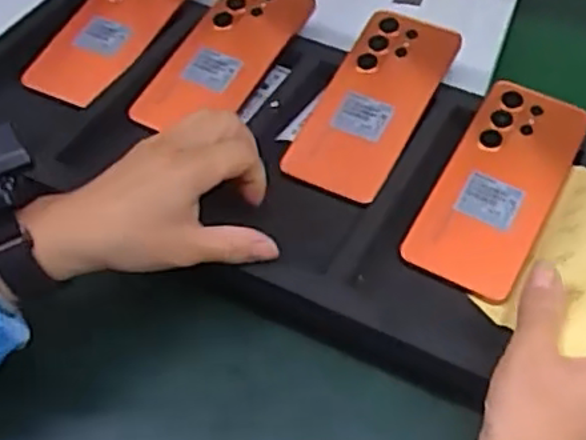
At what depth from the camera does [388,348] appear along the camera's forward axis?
0.462 m

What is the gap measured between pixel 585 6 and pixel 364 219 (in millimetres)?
420

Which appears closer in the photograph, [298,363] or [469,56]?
[298,363]

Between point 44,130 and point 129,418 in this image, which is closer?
point 129,418

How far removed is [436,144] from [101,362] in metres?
0.269

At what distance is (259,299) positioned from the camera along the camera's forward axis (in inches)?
19.23

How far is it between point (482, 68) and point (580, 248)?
24.4 centimetres

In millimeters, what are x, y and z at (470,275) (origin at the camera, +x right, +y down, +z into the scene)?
(115, 36, 478)

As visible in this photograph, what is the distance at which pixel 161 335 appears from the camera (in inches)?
19.67

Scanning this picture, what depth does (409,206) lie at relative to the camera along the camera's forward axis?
0.512m

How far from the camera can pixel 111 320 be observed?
1.635 ft

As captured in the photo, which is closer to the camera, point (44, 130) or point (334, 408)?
point (334, 408)

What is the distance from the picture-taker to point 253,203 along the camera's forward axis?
0.503 m

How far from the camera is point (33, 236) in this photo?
445 mm

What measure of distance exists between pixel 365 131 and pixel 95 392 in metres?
0.255

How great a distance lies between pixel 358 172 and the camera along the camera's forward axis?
0.527 meters

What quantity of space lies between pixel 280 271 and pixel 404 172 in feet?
0.386

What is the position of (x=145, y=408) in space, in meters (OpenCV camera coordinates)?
(-0.093, 0.120, 0.490)

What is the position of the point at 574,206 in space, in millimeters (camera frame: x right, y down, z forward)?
(180, -9, 467)

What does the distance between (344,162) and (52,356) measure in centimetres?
23.1

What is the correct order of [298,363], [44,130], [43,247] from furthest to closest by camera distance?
[44,130]
[298,363]
[43,247]

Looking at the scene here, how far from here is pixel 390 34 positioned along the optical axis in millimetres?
584

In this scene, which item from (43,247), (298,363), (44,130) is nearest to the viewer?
(43,247)
